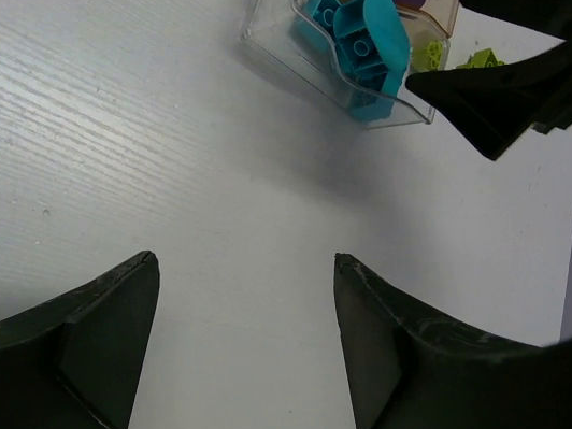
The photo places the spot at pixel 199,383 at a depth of 29.0 centimetres.
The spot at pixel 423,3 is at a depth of 38.5 centimetres.
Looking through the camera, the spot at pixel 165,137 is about 27.1 centimetres away.
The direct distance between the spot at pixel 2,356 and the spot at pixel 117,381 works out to 5.2 centimetres.
